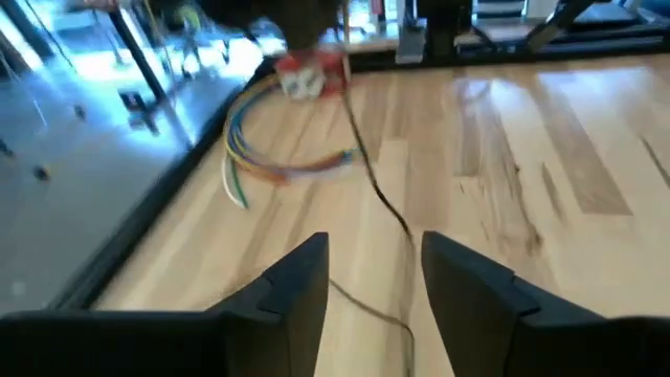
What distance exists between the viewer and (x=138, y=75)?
3235 millimetres

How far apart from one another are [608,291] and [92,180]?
252.7 centimetres

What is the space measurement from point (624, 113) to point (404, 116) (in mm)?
288

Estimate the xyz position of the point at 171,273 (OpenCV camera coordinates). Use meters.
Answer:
(-0.185, 0.091, 0.373)

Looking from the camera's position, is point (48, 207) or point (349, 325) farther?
point (48, 207)

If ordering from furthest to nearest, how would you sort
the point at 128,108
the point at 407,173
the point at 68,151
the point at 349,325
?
the point at 128,108
the point at 68,151
the point at 407,173
the point at 349,325

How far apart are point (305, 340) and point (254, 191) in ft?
1.31

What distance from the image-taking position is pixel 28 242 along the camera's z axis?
1.75 m

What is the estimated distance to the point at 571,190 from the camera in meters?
0.37

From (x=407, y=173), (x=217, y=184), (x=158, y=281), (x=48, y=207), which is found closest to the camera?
(x=158, y=281)

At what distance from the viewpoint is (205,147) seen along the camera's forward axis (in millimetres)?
541

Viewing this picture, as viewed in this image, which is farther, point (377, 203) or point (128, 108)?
point (128, 108)

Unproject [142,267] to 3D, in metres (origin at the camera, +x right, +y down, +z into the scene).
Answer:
(-0.224, 0.087, 0.386)

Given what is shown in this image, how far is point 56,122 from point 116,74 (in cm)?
80.2

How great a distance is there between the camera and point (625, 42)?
546 millimetres

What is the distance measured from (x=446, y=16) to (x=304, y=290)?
62.0cm

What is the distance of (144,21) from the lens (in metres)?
2.88

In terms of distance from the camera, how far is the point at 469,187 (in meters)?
0.39

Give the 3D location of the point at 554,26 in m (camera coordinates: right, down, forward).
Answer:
(0.353, -0.269, 0.546)

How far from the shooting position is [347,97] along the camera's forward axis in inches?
23.72

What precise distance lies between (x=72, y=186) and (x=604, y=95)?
258.1 cm

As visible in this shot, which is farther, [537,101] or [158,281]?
[537,101]

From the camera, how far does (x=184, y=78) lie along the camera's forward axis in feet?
10.22
